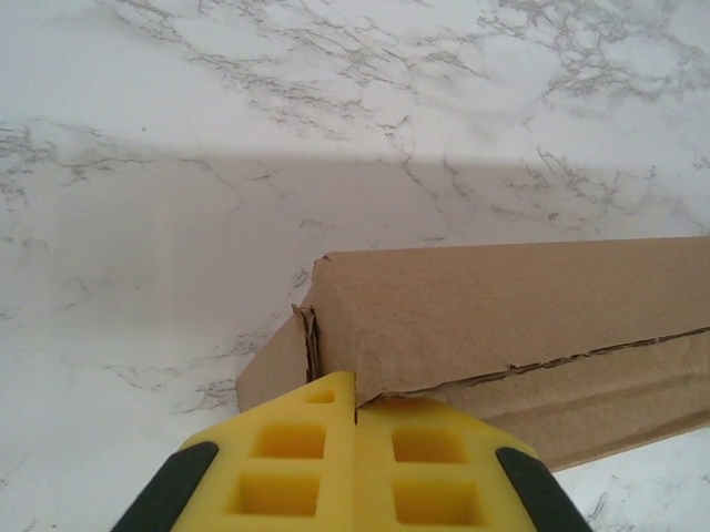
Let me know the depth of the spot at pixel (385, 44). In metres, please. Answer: 0.350
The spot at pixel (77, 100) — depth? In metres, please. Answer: 0.255
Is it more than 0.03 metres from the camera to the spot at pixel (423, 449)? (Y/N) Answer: Y
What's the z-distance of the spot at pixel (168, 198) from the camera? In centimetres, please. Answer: 25.8
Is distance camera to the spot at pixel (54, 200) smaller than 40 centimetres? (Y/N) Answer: Y
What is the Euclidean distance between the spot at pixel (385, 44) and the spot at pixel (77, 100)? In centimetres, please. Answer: 22.7
